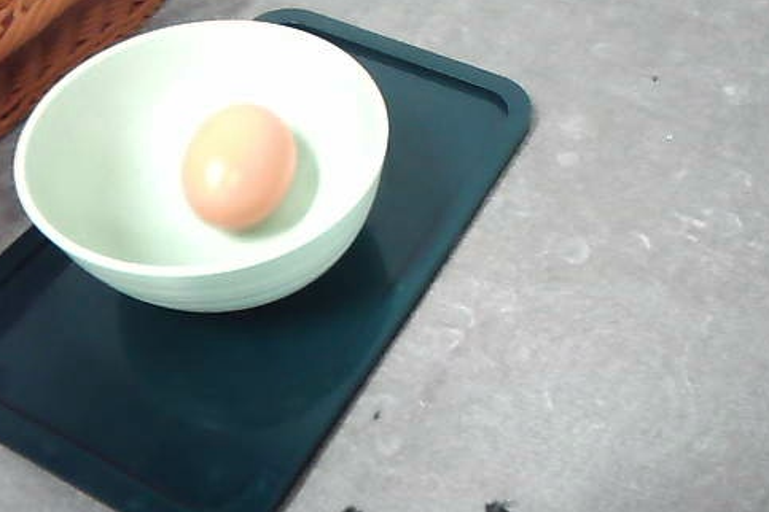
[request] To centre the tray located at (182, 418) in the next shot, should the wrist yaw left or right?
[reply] Left
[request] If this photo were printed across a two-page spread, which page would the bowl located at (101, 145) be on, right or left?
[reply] Left
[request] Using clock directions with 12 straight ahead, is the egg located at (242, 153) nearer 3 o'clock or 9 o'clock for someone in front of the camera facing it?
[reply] 3 o'clock
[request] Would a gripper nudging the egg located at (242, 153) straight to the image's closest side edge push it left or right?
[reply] Left
